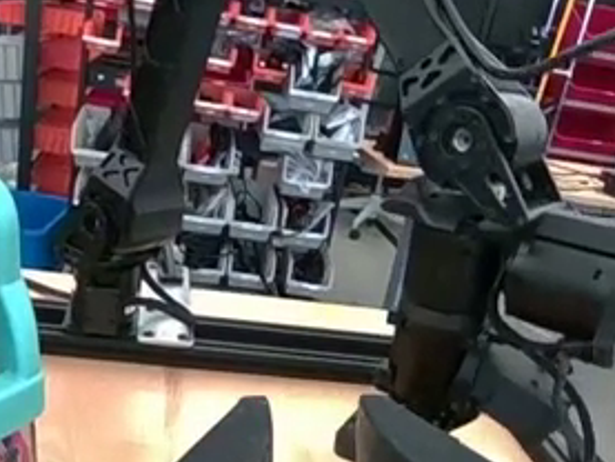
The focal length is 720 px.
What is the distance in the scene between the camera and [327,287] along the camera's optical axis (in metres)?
2.34

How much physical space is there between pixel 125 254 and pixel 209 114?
1.59 metres

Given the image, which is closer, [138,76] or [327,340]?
[138,76]

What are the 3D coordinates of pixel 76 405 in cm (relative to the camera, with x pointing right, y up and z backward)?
(-17.8, -13.4, -53.1)

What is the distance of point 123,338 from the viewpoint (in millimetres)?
613

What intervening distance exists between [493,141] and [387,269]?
3046 mm

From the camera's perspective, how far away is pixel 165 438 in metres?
0.51

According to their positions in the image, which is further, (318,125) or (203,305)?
(318,125)

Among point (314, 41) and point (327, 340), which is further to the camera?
point (314, 41)

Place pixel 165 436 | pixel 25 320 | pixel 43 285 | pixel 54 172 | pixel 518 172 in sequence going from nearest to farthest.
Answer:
pixel 25 320 < pixel 518 172 < pixel 165 436 < pixel 43 285 < pixel 54 172

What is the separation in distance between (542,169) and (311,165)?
177.2cm

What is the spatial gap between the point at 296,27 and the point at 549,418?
71.06 inches

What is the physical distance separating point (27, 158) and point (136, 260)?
6.858 feet

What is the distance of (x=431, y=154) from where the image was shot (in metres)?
0.42

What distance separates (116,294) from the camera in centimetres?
60.3

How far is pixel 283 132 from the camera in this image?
2.16 m

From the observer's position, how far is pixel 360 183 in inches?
157.57

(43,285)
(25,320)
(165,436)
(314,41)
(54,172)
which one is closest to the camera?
(25,320)

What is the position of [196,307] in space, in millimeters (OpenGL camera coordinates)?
(-114, -79, -726)

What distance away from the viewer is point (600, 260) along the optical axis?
39.5 cm

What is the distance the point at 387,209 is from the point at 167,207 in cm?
21.9

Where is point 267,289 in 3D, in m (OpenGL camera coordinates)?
(-0.132, -0.190, -2.294)

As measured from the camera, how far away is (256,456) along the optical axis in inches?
3.16
